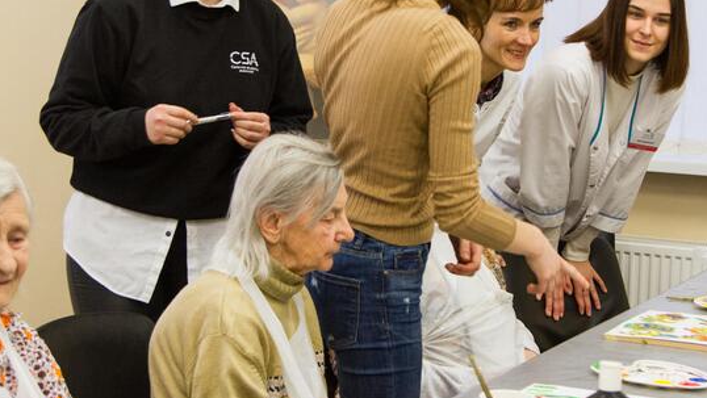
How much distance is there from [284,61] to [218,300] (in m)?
0.95

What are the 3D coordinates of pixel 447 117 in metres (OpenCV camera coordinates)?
(0.16, -0.13, 2.15)

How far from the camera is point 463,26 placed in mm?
2225

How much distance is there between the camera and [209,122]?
2.58 metres

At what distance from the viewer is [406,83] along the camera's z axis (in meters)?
2.16

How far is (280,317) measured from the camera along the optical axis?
206cm

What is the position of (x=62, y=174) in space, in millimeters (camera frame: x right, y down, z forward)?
(-898, -77, 4026)

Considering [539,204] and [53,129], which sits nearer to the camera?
[53,129]

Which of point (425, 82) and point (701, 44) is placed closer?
point (425, 82)

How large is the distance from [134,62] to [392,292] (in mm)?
740

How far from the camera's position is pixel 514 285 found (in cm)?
316

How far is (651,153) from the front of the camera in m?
3.39

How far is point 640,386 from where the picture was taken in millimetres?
2085

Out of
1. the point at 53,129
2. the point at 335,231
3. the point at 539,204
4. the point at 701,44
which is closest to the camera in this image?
the point at 335,231

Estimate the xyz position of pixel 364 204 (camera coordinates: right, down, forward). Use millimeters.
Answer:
(20, 9, 2274)

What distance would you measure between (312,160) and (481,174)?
1601 millimetres

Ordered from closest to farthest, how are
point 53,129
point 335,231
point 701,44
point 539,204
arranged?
point 335,231
point 53,129
point 539,204
point 701,44

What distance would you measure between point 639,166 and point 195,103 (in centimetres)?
134

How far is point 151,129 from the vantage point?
2425 mm

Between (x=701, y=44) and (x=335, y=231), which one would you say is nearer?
(x=335, y=231)

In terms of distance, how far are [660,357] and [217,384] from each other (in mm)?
868

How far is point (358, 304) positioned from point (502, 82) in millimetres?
1440

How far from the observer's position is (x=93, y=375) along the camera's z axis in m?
2.08
